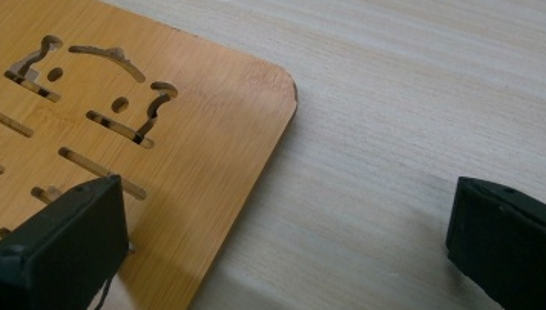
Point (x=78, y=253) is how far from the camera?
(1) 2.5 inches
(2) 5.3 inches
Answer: (1)
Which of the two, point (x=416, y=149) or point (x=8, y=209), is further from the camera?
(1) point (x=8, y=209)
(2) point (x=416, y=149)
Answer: (2)
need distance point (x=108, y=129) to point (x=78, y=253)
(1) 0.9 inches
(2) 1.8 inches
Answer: (2)
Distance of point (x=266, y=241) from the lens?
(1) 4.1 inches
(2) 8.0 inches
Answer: (1)
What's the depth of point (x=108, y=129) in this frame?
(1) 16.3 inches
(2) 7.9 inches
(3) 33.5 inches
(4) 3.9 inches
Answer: (4)
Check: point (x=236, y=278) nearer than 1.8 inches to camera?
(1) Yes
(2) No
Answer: (2)
